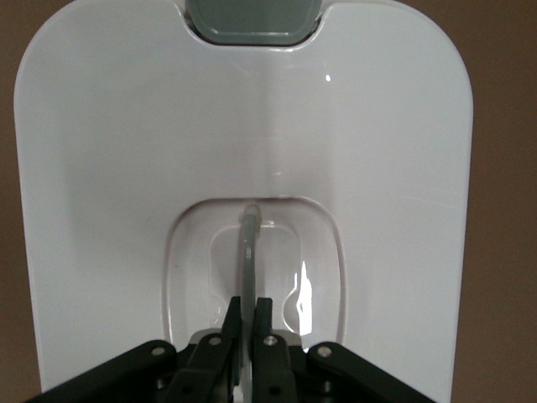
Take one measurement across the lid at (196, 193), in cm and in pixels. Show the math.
True span ≈ 25.1 cm
Edges: (20, 188), (467, 203)
Apparent span = √((467 - 20)² + (203 - 188)²) = 447 px
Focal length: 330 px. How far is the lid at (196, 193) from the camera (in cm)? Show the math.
Distance from the camera = focal length × true span / apparent span = 330 × 25.1 / 447 = 18.5 cm
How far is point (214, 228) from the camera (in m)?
0.191
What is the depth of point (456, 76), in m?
0.175
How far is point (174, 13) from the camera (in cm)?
16.1
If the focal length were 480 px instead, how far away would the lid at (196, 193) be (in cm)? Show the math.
Distance from the camera = focal length × true span / apparent span = 480 × 25.1 / 447 = 27.0 cm
